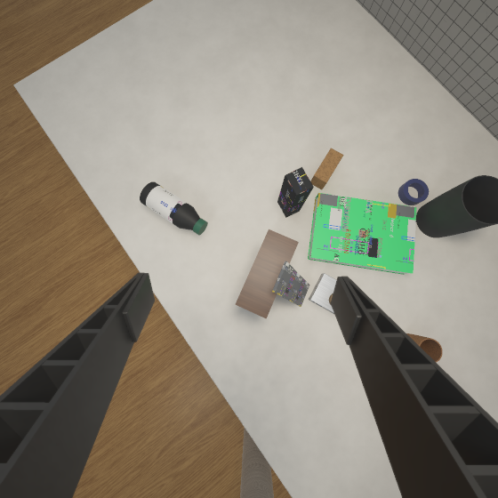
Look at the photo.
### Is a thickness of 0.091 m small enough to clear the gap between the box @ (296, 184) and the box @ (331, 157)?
No

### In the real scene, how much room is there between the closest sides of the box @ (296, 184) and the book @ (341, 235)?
Approximately 0.028 m

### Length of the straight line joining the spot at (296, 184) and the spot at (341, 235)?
Approximately 0.148 m

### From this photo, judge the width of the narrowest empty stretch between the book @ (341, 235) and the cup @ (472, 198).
Approximately 0.015 m

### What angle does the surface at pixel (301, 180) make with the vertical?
Approximately 90°

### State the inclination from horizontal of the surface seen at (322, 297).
Approximately 0°

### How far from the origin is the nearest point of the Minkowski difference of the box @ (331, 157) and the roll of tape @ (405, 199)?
Approximately 0.133 m

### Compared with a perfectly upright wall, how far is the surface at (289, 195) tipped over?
Approximately 0°

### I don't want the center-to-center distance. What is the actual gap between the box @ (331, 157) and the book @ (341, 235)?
Approximately 0.018 m

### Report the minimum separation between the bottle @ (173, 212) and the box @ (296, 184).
Approximately 0.145 m

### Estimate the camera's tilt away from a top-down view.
Approximately 9°

